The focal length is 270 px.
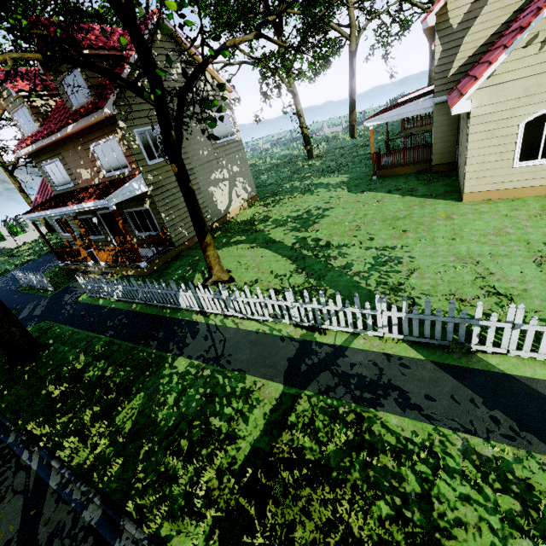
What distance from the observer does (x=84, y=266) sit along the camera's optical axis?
14289 mm

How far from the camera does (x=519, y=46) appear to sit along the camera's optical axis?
7.64 meters

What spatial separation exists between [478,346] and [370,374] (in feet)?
6.38

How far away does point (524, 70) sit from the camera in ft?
25.7

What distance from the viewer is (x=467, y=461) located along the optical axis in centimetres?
363

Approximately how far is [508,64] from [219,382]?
1174 cm

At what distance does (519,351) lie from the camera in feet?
15.1

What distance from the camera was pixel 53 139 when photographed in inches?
481

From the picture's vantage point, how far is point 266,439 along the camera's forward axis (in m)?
4.59

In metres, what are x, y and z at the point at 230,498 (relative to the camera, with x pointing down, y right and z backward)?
(3.32, -0.62, -4.02)

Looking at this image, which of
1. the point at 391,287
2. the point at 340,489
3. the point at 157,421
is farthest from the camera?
the point at 391,287

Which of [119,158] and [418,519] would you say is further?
[119,158]

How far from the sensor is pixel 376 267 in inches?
313

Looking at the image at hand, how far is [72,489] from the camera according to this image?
480cm

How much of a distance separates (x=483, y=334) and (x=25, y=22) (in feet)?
32.4

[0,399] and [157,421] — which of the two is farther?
[0,399]

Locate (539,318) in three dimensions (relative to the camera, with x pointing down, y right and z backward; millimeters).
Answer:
(859, 5016, -5137)

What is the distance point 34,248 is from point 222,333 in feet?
82.7

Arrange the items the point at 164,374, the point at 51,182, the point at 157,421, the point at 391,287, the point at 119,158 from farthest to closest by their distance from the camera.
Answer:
1. the point at 51,182
2. the point at 119,158
3. the point at 391,287
4. the point at 164,374
5. the point at 157,421

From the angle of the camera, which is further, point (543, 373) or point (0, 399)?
point (0, 399)

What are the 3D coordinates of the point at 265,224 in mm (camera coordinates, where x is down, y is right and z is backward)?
(-2451, -369, -13883)

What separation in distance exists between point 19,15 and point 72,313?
9.26 m

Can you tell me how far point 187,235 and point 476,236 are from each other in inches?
465
